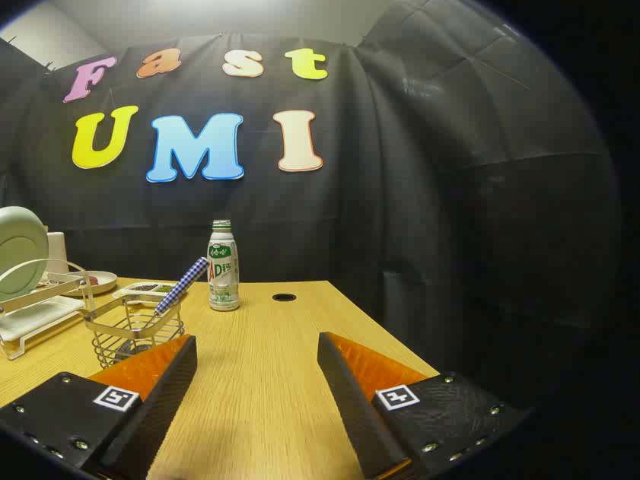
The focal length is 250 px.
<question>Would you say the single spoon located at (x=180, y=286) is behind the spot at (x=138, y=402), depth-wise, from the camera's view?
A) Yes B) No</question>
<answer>A</answer>
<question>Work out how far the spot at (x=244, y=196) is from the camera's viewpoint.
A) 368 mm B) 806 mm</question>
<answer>B</answer>
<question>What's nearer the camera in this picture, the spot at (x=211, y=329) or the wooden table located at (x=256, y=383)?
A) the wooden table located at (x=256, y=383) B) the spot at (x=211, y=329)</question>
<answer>A</answer>
